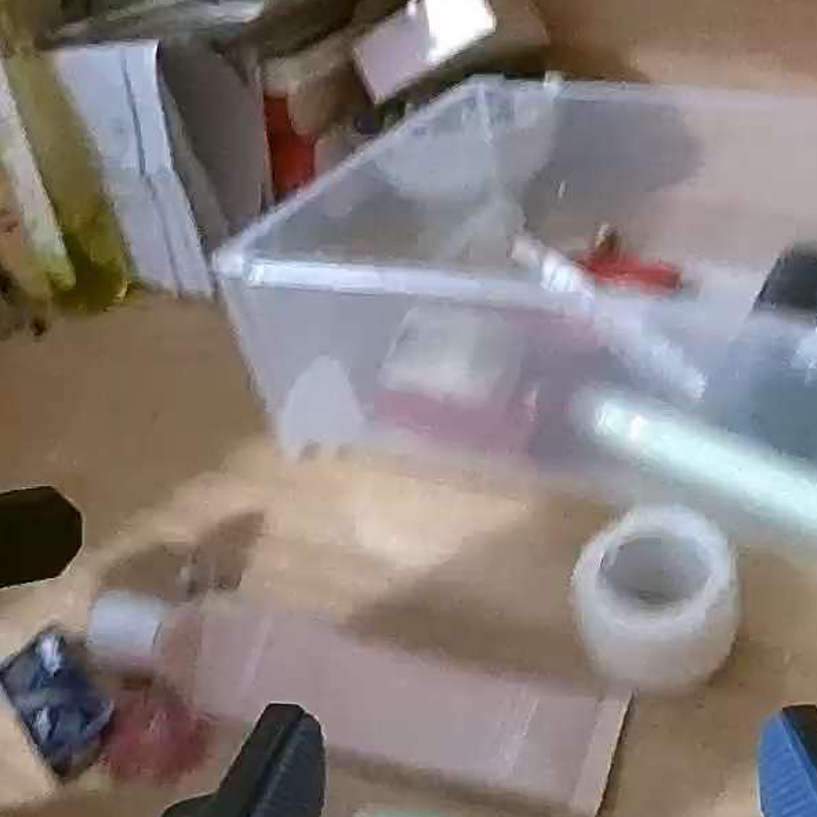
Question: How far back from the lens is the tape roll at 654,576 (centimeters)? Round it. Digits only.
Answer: 21

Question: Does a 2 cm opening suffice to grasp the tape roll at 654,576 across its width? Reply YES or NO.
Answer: NO.

